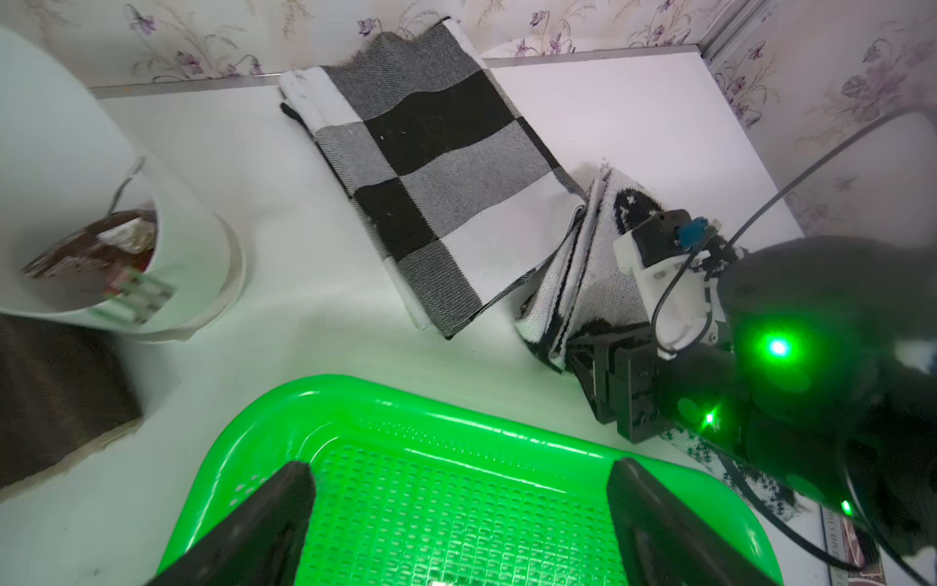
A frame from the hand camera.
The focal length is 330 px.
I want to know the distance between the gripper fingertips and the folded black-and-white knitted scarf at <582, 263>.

approx 28.6 cm

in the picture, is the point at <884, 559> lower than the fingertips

Yes.

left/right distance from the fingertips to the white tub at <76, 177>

That's 23.5 cm to the left.

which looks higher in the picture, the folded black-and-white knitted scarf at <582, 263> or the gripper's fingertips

In the picture, the folded black-and-white knitted scarf at <582, 263> appears higher than the gripper's fingertips.

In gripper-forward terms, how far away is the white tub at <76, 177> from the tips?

Approx. 14.4 cm.

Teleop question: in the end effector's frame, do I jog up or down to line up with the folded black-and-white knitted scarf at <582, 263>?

You'd move down.

